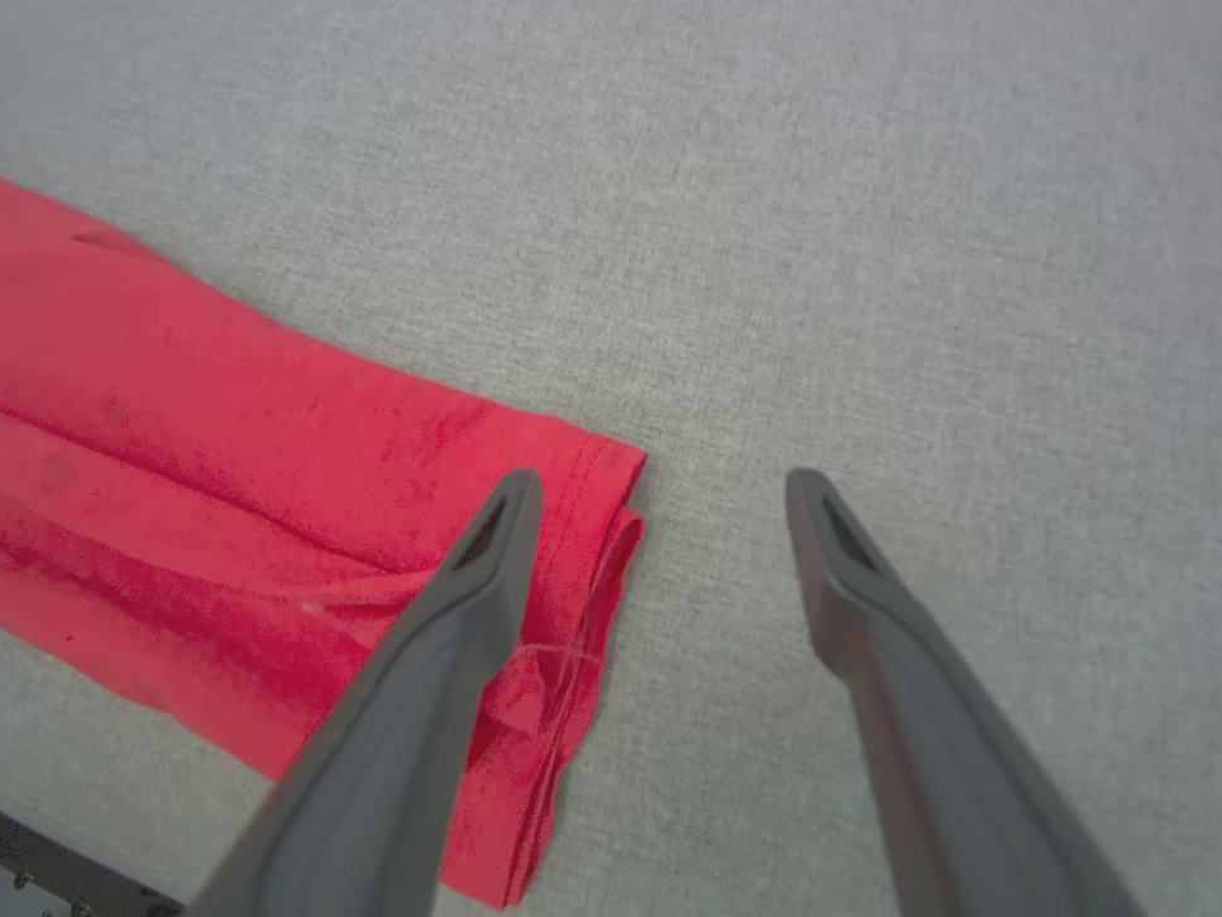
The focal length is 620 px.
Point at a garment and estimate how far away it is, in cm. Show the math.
Location: (164, 485)
Opposite edges: (109, 687), (265, 319)
Size in pixels = sqrt((265 - 109)^2 + (687 - 319)^2) = 400 px
True size ≈ 11.8 cm
Distance from the camera = focal length * true size / size in pixels = 620 * 11.8 / 400 = 18.3 cm
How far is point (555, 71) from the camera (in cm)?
23.6
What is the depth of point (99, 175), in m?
0.231
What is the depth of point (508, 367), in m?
0.196
